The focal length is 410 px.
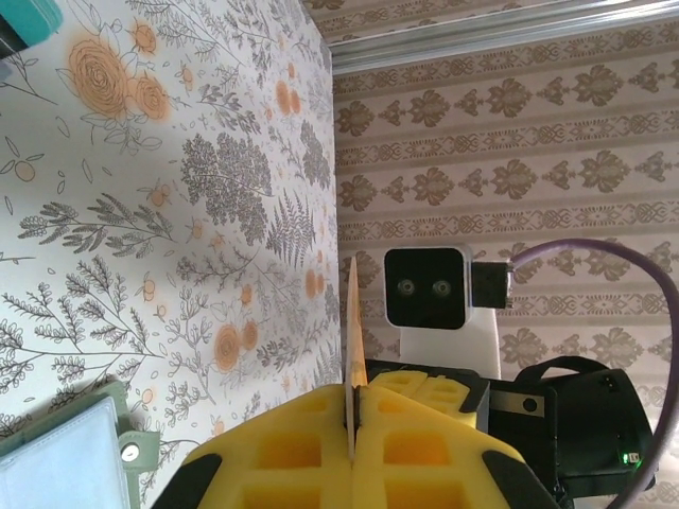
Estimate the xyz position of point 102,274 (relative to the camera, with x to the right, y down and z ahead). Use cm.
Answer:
(-13.6, 1.1, 23.2)

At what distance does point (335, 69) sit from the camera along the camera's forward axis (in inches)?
30.33

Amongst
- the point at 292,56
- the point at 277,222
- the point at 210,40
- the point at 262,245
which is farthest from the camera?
the point at 292,56

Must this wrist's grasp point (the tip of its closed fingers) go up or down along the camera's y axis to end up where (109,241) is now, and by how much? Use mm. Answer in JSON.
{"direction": "up", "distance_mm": 42}

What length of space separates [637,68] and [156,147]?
0.723m

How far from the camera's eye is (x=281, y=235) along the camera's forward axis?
47.6 centimetres

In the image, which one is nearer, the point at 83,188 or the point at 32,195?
the point at 32,195

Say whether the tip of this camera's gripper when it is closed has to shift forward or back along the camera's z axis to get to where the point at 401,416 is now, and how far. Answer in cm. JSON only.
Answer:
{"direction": "back", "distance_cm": 1.9}

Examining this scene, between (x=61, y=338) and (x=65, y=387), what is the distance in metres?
0.025

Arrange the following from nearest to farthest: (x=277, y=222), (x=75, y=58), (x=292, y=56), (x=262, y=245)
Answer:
(x=75, y=58) < (x=262, y=245) < (x=277, y=222) < (x=292, y=56)

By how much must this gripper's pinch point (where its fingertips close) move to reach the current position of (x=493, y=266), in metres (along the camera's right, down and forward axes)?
(0.071, -0.029, 0.106)

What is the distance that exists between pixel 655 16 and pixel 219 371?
2.617 ft

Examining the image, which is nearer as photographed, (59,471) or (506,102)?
(59,471)

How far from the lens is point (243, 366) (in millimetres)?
379

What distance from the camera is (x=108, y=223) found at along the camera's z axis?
23.9cm

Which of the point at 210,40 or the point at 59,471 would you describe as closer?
the point at 59,471

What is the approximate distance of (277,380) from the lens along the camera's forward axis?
445 mm

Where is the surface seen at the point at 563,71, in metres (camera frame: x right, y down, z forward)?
(0.362, -0.302, 0.672)

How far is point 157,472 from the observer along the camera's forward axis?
0.266m

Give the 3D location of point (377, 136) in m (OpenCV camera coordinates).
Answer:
(0.063, -0.219, 0.760)

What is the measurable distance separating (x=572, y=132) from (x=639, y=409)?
568 mm

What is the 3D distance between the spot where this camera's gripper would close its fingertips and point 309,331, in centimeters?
45.8

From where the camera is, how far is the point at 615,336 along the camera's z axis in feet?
2.051

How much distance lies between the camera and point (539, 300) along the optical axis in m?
0.662

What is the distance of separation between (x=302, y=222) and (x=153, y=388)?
31.3 cm

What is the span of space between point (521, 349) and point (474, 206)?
0.247m

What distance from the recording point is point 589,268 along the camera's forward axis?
0.642 meters
